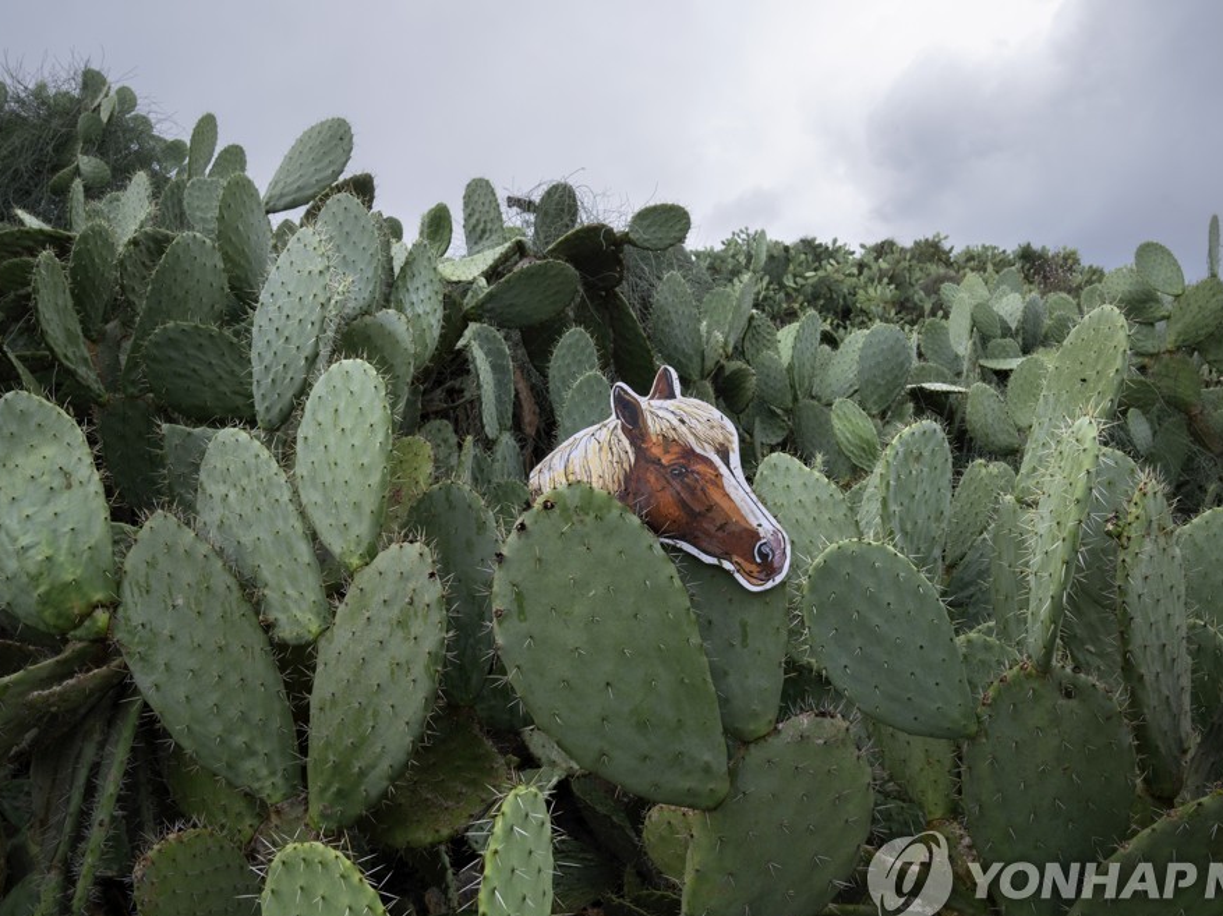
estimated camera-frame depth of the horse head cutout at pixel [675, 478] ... 1.5m
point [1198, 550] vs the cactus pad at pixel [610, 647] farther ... point [1198, 550]
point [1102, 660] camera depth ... 1.6m
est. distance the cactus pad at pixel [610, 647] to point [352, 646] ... 0.3m
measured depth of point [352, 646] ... 1.4m
